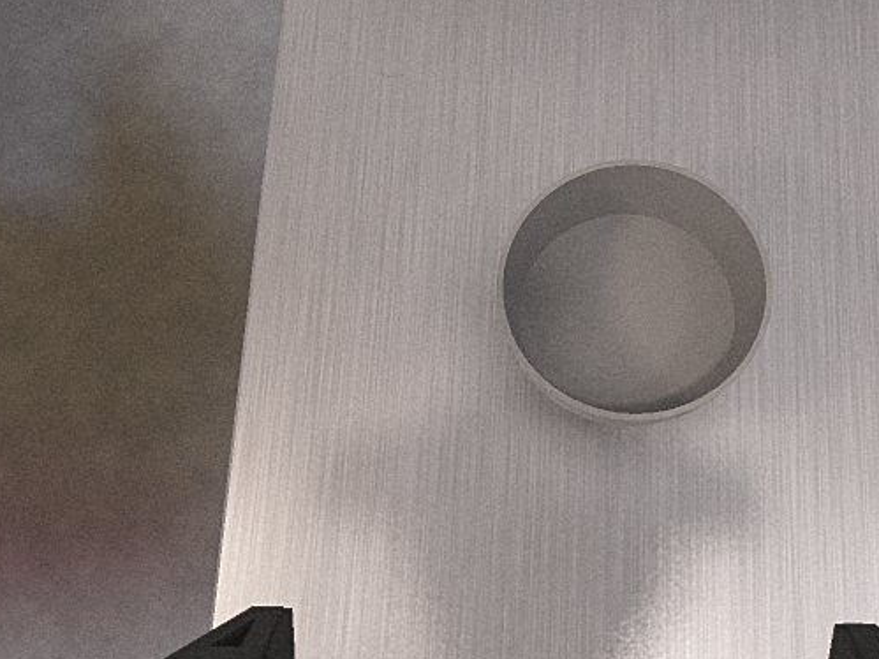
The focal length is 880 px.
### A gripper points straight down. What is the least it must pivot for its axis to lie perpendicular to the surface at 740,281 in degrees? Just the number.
82

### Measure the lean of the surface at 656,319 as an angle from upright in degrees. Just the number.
90

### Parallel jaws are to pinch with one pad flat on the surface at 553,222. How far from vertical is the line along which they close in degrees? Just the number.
82

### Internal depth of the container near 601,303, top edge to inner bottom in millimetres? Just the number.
37

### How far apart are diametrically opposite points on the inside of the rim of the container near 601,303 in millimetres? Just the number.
91

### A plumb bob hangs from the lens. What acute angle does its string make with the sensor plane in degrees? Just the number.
73

